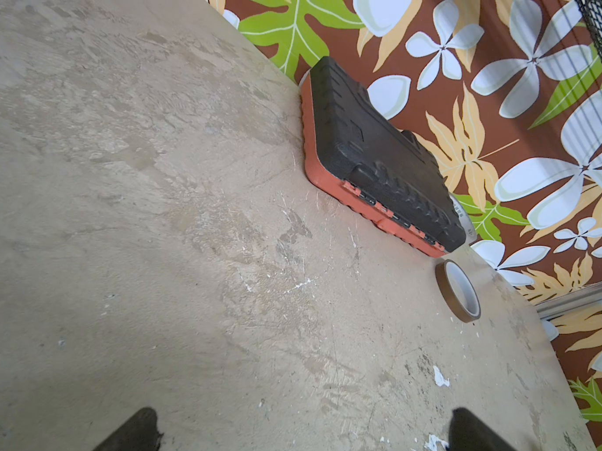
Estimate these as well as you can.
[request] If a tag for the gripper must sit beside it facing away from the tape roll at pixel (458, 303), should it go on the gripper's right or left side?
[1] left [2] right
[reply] 1
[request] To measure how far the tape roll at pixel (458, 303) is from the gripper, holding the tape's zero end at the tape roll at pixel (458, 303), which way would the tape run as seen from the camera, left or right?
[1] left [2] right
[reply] 1
